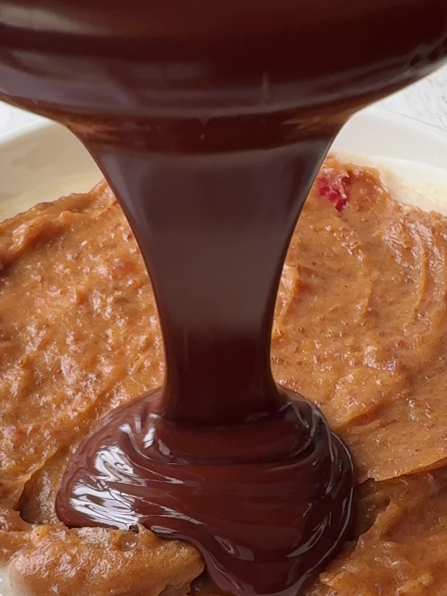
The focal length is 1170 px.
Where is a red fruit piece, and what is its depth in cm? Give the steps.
Position in the image: (334, 187)
Opposite edges: (323, 170), (345, 206)
Size in pixels = √((345 - 323)² + (206 - 170)²) = 42 px
Real size ≈ 1.1 cm
Distance = focal length × real size / size in pixels = 1170 × 1.1 / 42 = 30.6 cm
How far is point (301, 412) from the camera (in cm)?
23.8
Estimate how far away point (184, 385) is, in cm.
22.6
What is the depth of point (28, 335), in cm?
26.8
